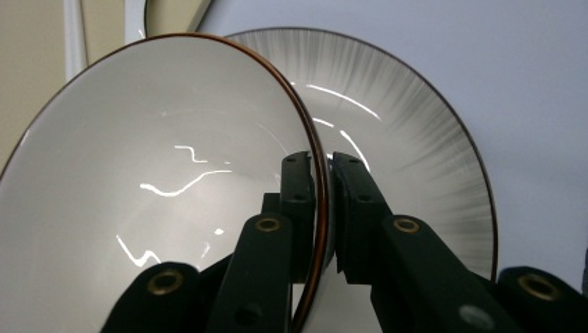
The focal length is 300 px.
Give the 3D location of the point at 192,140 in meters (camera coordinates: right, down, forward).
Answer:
(-0.061, -0.016, 0.183)

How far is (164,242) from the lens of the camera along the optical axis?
0.624 ft

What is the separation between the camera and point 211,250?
189 mm

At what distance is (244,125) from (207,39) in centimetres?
5.6

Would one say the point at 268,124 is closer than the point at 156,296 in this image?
No

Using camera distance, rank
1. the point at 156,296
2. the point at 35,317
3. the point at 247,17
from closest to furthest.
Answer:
the point at 156,296, the point at 35,317, the point at 247,17

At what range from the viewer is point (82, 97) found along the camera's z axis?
6.12 inches

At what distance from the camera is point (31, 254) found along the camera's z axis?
164 mm

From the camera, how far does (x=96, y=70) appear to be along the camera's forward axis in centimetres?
14.7

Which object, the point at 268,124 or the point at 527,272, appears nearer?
the point at 527,272

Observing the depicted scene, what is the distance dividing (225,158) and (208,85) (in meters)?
0.048

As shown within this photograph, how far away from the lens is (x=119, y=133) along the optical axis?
0.173 meters

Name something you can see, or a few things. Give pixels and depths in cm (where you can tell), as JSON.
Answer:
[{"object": "grey streaked plate", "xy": [418, 146]}, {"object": "white bowl", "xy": [158, 188], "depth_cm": 18.9}]

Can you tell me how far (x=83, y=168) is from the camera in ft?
0.569

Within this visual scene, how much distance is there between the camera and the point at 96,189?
0.589 ft

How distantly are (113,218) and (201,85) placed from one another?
0.330 ft

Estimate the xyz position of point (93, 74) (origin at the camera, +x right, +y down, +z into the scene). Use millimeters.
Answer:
(-99, -46, 148)
